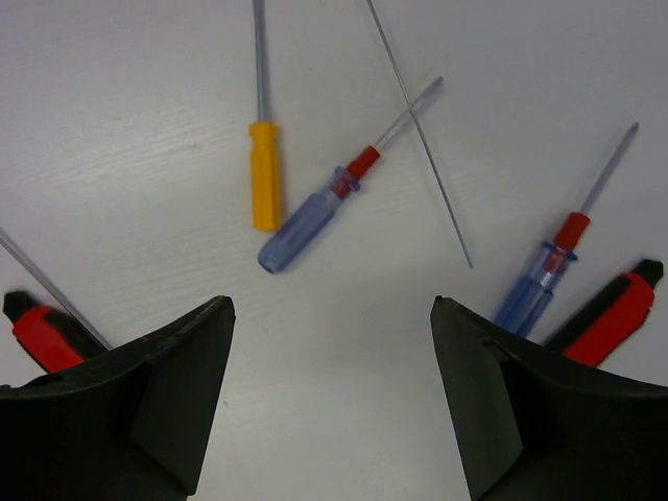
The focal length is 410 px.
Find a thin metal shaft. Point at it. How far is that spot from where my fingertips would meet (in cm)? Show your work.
Where the fingertips would meet: pixel (330, 306), depth ≈ 14.9 cm
Thin metal shaft: pixel (629, 136), depth ≈ 27.0 cm
Forward = object depth - fingertip depth = 27.0 - 14.9 = 12.1 cm
Right of the fingertips ≈ 19.9 cm
Down from the fingertips ≈ -9.6 cm
Total distance = sqrt(forward^2 + right^2 + down^2) = sqrt(12.1^2 + 19.9^2 + (-9.6)^2) = 25.2 cm
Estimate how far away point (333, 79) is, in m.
0.26
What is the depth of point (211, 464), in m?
0.29
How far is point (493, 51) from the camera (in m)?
0.26
